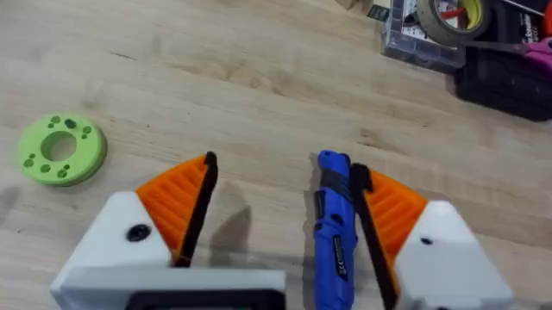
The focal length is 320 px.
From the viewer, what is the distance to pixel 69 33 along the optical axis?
0.436m

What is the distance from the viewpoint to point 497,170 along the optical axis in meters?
0.479

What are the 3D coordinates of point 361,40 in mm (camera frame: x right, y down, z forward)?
(134, -180, 517)

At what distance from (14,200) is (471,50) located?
649mm

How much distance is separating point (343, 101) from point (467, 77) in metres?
0.195

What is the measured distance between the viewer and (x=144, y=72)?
43.5cm

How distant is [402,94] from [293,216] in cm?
26.2

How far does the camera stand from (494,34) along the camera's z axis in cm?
49.4

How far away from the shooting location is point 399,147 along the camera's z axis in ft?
1.520

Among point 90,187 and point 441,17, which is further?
point 441,17

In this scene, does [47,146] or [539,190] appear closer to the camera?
[47,146]

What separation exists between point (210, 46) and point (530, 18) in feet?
1.689

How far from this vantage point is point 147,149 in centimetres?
40.2

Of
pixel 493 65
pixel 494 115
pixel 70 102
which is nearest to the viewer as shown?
pixel 70 102

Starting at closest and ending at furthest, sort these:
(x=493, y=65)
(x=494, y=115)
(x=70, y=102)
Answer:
(x=70, y=102)
(x=493, y=65)
(x=494, y=115)

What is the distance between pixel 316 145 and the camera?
17.42 inches

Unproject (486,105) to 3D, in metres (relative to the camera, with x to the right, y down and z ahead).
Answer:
(0.335, -0.073, 0.511)

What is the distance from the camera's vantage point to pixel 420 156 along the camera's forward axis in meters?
0.464

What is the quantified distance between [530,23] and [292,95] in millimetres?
408

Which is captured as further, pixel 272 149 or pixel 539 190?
pixel 539 190

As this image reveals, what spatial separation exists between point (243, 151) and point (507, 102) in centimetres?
41.5

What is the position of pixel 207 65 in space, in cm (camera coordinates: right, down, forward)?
(-10.4, -12.2, 45.5)

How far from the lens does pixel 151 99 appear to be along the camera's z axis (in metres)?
0.424
